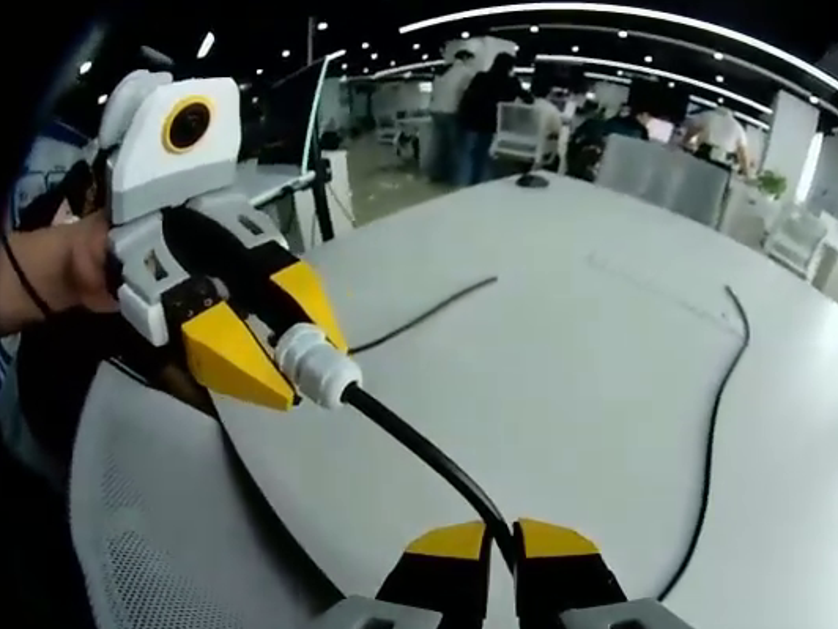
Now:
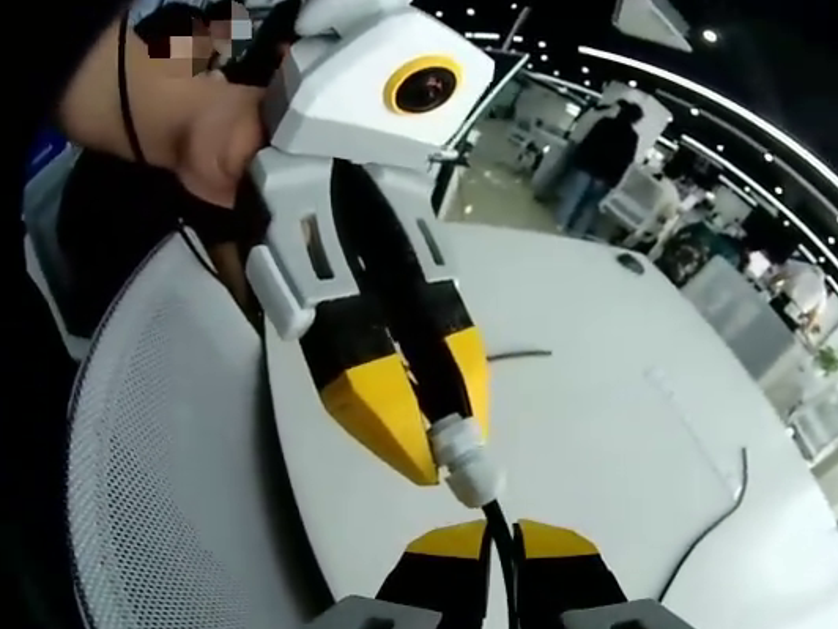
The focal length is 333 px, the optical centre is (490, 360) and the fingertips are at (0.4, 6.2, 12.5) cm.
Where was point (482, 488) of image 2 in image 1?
[325, 373]
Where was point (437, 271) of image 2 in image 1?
[256, 239]
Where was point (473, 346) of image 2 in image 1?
[301, 274]
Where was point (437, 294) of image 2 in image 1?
[260, 253]
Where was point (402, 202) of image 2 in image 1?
[221, 211]
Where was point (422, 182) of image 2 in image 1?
[235, 191]
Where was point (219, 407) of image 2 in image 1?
[199, 489]
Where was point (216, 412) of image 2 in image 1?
[197, 494]
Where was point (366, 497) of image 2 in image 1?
[350, 498]
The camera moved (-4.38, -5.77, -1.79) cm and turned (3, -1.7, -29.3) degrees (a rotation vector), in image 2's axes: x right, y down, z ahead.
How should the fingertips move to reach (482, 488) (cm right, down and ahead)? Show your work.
In image 1: (325, 373)
Lens distortion: small
With the camera's turn undone = (325, 373) rotated by (-3, 1.7, 29.3) degrees = (347, 311)
Parallax in y = 311 − 488 = -177 px
Pixels from centre = 311 − 360 = -49 px
Depth = (focal length × move down − pixels from centre × move ahead) ÷ parallax = (333 × (-5.77) − (-49) × (-1.79)) ÷ (-177) = (-1921.41 − 87.71) ÷ (-177) = -2009.12 ÷ (-177) = 11.4 cm
Right of the camera ≈ -0.3 cm
Down from the camera ≈ 4.6 cm
From the fingertips = (right, down, depth) − fingertips = (-0.3, 4.6, 11.4) − (0.4, 6.2, 12.5) = (-0.7, -1.6, -1.1) cm
Would closing now pinch that exact spot? maybe
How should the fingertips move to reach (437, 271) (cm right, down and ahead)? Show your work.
In image 1: (256, 239)
Lens distortion: too large to triangulate
Depth by eye ≈ 13.6 cm
Right of the camera ≈ -2.3 cm
Down from the camera ≈ -3.7 cm
From the fingertips = (right, down, depth) − fingertips = (-2.3, -3.7, 13.6) − (0.4, 6.2, 12.5) = (-2.7, -9.9, 1.1) cm
Would closing now pinch that exact spot? no
